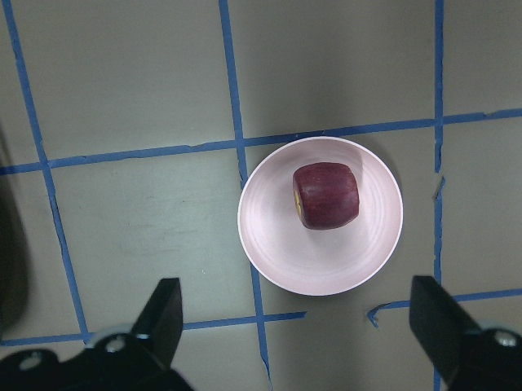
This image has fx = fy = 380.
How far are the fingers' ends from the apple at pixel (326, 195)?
24.7 centimetres

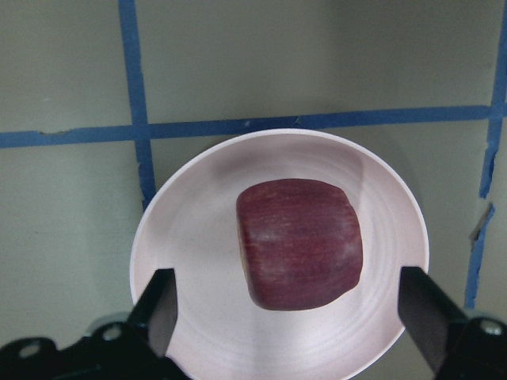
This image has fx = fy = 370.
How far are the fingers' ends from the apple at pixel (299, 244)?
2.9 centimetres

